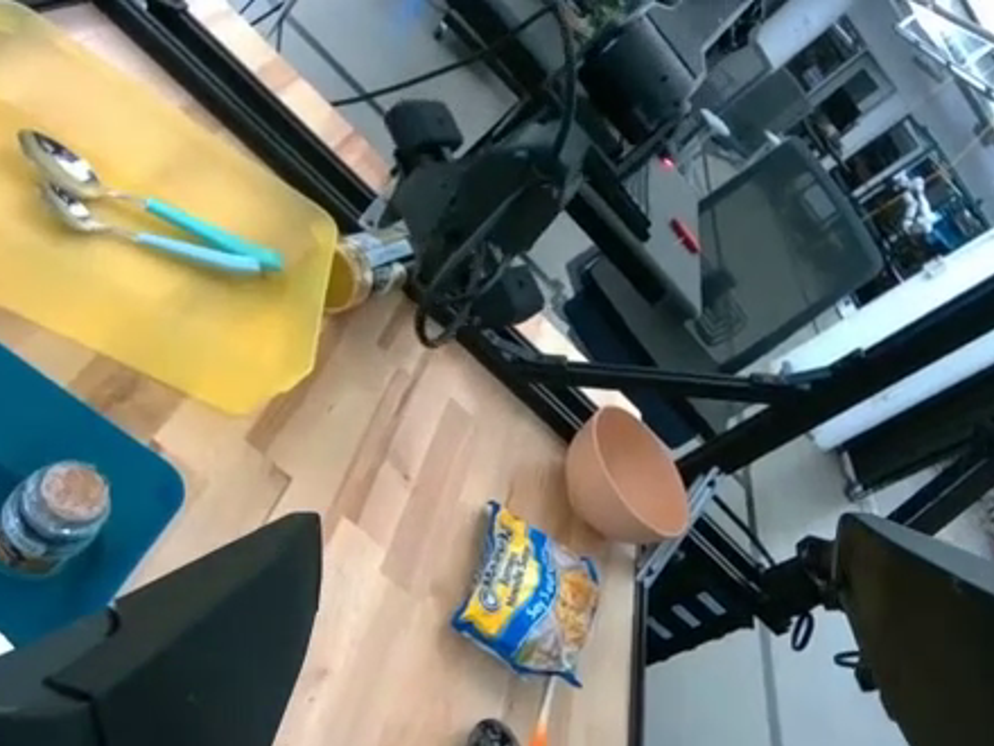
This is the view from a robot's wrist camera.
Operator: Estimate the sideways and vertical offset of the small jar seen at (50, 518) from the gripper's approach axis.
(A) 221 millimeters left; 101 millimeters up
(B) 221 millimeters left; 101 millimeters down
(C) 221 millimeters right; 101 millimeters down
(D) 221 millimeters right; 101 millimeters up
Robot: (B) 221 millimeters left; 101 millimeters down
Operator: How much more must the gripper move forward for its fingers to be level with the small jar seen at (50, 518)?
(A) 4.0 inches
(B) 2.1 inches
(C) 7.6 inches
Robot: (C) 7.6 inches
